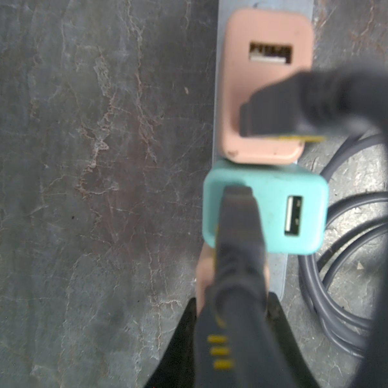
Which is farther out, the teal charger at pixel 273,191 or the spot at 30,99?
Between the teal charger at pixel 273,191 and the spot at 30,99, the more distant from the lens is the spot at 30,99.
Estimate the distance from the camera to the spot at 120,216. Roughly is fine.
The estimated depth of the spot at 120,216 from the camera is 16 centimeters.
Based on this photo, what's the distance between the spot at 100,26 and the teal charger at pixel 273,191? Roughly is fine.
Measured in 3D, the distance from the spot at 100,26 to the teal charger at pixel 273,191 is 14 centimeters.
